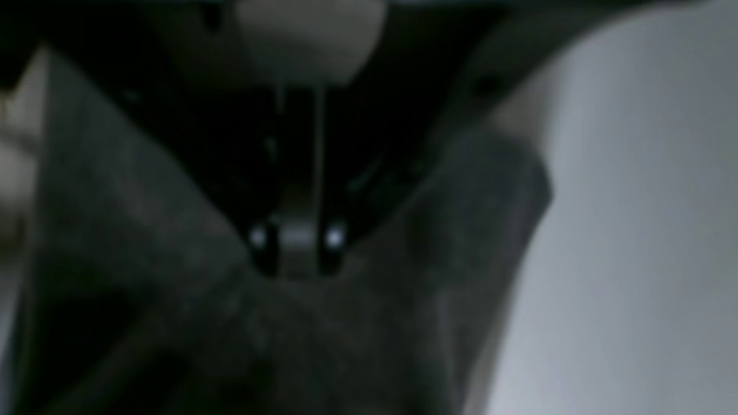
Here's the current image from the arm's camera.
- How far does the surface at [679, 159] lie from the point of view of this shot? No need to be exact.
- It's roughly 0.20m from the lens.
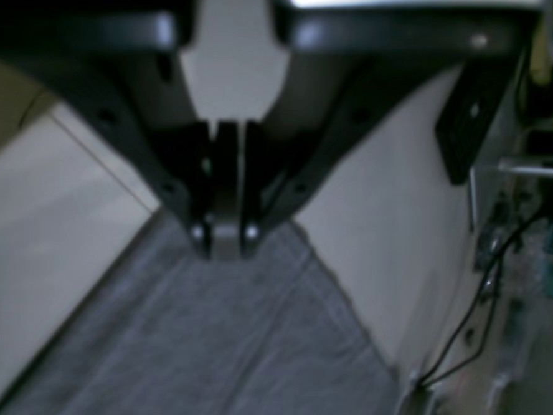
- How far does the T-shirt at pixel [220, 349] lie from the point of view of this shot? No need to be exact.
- It's roughly 0.25m from the lens.
